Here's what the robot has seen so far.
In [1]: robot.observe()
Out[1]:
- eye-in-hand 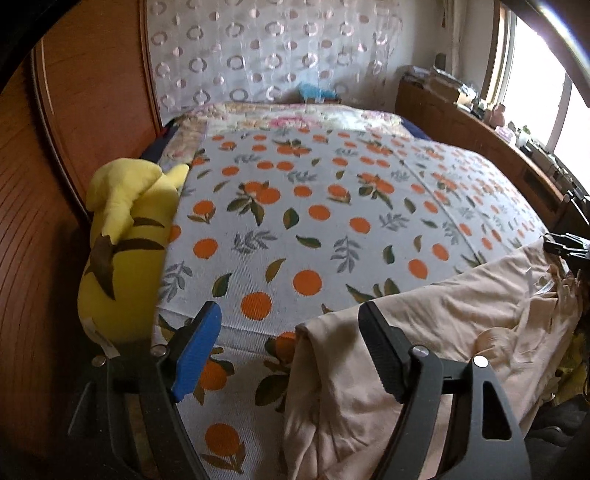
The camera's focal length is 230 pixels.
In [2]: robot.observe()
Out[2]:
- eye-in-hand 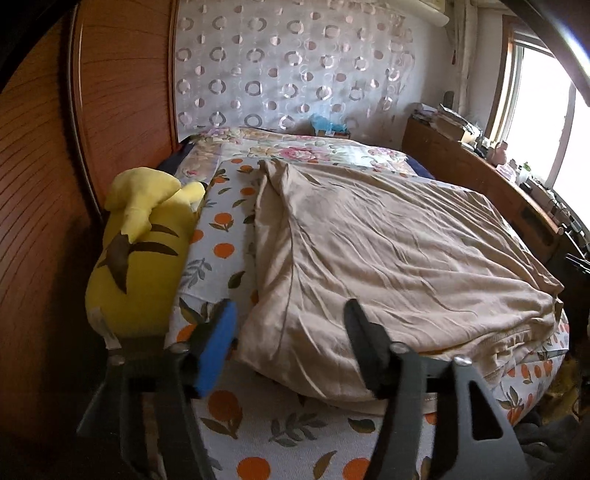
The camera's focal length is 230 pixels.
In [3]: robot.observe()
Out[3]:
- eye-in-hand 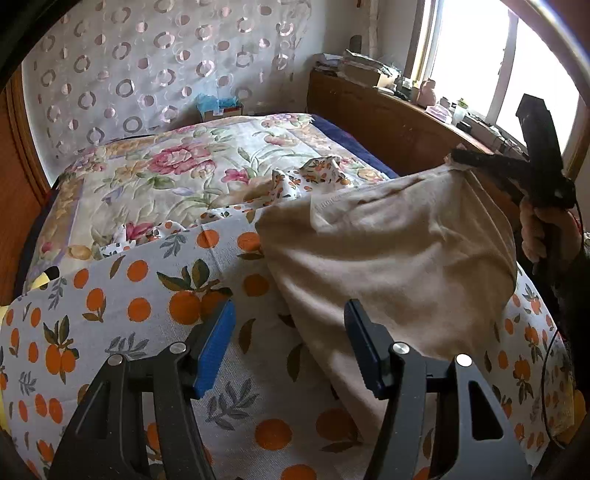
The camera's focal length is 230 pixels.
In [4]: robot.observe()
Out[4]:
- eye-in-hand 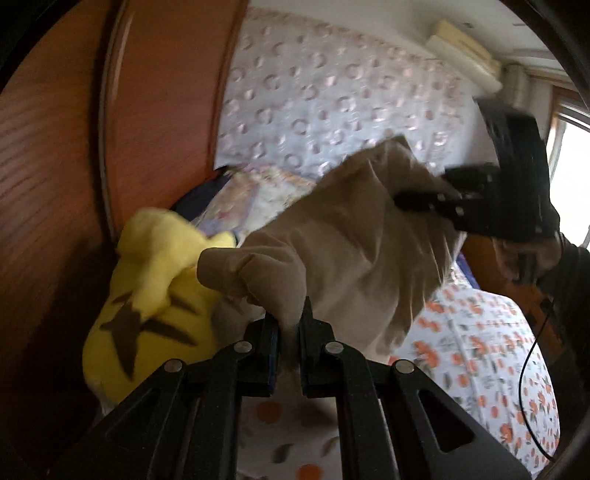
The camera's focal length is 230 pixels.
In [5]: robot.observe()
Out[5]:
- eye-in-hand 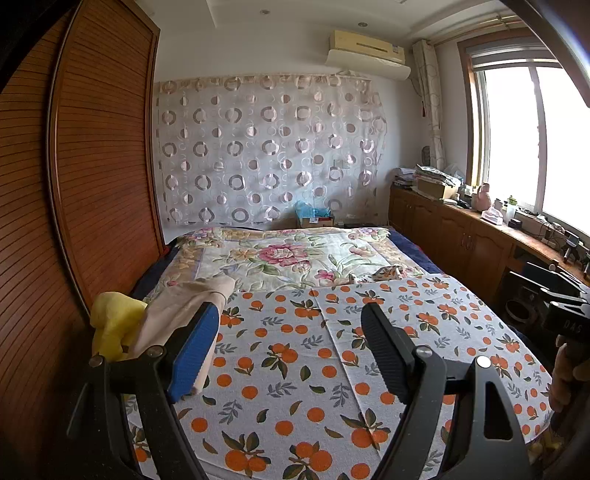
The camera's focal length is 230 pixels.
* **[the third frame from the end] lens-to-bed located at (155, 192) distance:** 23 inches
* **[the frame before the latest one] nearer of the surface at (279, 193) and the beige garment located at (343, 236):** The beige garment located at (343, 236)
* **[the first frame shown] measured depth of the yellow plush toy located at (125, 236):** 10 inches
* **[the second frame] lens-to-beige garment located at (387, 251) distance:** 9 inches
